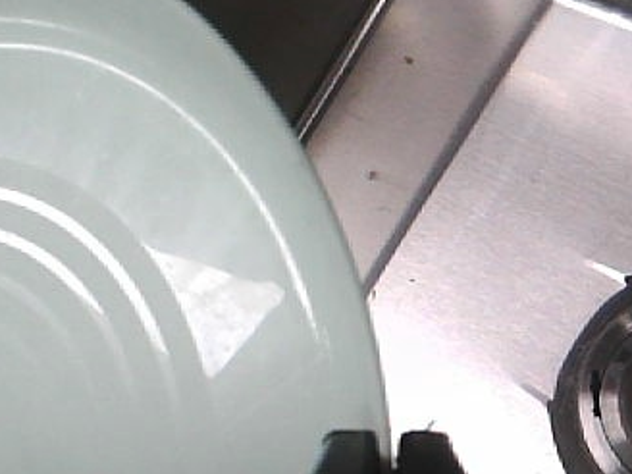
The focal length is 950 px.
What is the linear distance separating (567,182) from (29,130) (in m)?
0.389

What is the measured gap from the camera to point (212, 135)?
15.5 centimetres

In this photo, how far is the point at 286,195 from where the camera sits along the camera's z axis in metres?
0.148

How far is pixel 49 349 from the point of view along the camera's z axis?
0.160 metres

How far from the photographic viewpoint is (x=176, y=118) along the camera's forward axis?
0.158 meters

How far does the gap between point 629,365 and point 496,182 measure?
0.128 meters

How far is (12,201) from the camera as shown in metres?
0.169

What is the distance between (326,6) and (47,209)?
15.57 inches

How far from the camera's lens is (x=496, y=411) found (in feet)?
1.618

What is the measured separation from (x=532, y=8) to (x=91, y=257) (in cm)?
43.0

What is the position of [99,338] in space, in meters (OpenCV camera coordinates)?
(-0.035, 0.016, 0.157)

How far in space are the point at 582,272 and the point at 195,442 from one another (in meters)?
0.380

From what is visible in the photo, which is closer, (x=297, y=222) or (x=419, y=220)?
(x=297, y=222)

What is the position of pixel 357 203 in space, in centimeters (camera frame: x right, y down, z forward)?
(2.5, -2.0, 56.0)

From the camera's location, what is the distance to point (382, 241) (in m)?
0.544

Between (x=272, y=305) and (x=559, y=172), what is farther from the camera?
(x=559, y=172)

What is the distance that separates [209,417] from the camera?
14.8 centimetres

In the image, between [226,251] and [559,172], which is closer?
[226,251]

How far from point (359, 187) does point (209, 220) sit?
411mm

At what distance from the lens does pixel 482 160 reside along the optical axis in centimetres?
53.6

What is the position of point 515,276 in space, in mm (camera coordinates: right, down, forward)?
(108, 21, 508)
